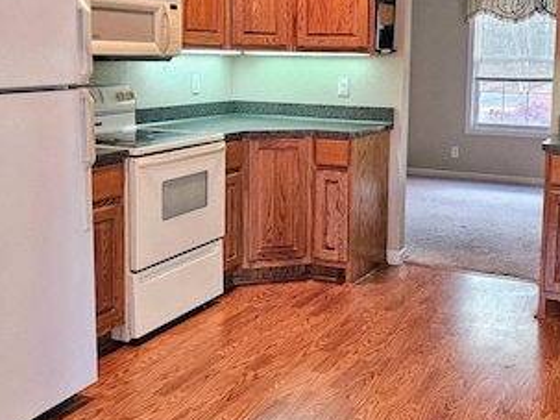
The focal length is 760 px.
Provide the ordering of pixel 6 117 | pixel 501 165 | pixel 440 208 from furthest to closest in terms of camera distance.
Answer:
pixel 501 165 > pixel 440 208 > pixel 6 117

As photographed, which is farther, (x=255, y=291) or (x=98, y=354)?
(x=255, y=291)

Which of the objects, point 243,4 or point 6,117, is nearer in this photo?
point 6,117

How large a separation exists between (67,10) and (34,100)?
356 mm

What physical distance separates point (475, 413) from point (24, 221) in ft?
5.74

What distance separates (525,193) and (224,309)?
4.23 metres

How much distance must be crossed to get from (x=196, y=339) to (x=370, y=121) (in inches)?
71.4

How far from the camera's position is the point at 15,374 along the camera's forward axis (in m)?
2.63

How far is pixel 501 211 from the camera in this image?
637cm

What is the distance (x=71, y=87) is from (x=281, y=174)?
1757 mm

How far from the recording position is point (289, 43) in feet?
14.6

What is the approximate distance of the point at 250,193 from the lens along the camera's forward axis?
13.9ft

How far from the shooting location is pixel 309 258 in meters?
4.41

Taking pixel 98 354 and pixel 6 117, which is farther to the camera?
pixel 98 354

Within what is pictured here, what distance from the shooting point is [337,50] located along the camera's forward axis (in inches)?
172

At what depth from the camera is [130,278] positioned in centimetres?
348

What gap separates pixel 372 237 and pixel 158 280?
1485 mm

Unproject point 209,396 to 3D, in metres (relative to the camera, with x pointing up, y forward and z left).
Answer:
(-0.72, 3.02, 0.27)

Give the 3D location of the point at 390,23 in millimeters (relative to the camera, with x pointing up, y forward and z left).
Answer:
(1124, 4446, -668)

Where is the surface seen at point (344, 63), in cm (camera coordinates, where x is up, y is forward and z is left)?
(92, 467, -41)

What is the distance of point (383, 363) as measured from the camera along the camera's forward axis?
3295 millimetres

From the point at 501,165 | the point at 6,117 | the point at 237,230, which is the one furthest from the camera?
the point at 501,165

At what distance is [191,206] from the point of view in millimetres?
3783
